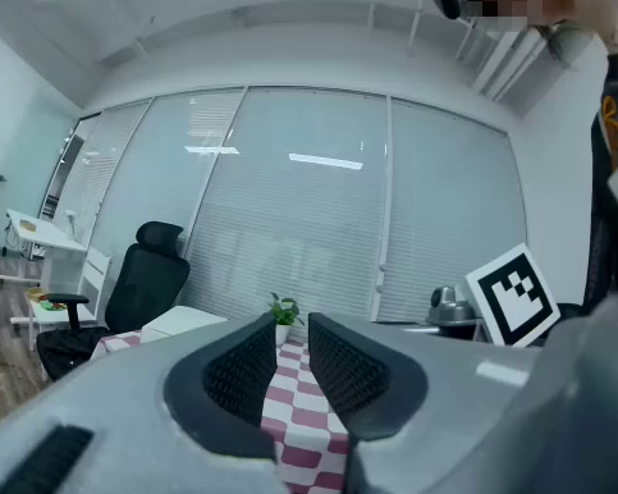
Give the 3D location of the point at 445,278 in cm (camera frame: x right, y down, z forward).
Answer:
(74.7, 18.7, 95.7)

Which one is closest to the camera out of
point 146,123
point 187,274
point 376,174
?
point 187,274

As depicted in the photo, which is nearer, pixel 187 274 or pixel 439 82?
pixel 187 274

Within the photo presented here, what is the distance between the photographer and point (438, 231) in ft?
3.257

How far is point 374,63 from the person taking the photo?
46.51 inches

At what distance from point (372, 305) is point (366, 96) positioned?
139.2cm

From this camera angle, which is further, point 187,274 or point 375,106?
point 375,106

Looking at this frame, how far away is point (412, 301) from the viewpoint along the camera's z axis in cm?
95.0

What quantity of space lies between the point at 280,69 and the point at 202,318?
1833 millimetres

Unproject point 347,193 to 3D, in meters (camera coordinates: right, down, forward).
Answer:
(0.218, -0.294, 1.046)

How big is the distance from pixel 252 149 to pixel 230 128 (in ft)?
0.917

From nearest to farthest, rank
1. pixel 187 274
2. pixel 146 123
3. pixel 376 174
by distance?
pixel 187 274
pixel 376 174
pixel 146 123

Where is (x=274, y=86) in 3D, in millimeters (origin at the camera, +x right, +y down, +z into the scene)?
(-250, -1237, 1171)

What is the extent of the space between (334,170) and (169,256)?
1064 millimetres

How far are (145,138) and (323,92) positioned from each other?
1559 mm

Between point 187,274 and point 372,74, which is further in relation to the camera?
point 372,74

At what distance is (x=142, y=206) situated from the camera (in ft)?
3.541

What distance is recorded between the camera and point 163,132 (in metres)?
1.168

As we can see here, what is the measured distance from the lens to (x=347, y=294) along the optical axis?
98.0 cm

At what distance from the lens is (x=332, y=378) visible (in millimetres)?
96

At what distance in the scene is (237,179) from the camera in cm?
108.4

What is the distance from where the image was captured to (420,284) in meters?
0.959

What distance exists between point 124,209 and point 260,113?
127.5 cm
